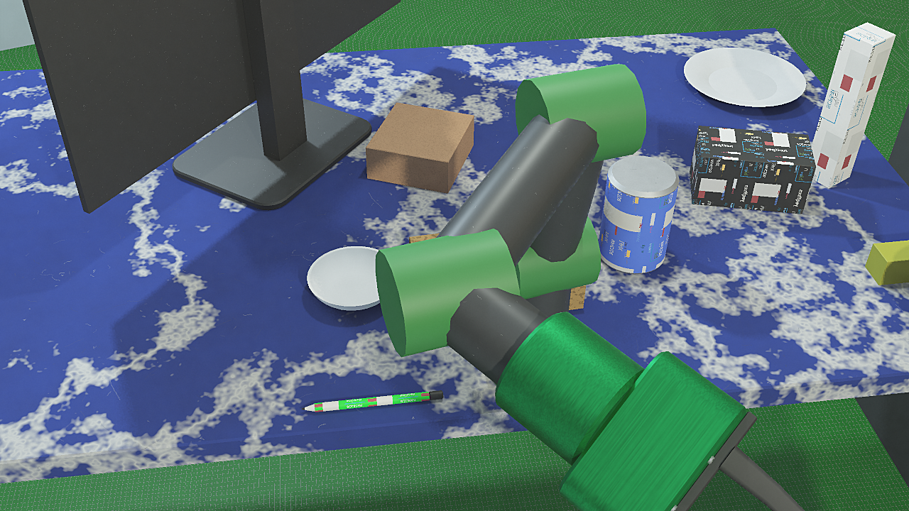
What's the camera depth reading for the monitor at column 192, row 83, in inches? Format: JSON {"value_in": 41.9}
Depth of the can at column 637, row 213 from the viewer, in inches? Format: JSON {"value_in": 39.8}
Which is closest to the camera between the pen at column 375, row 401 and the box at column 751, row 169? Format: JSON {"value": "pen"}
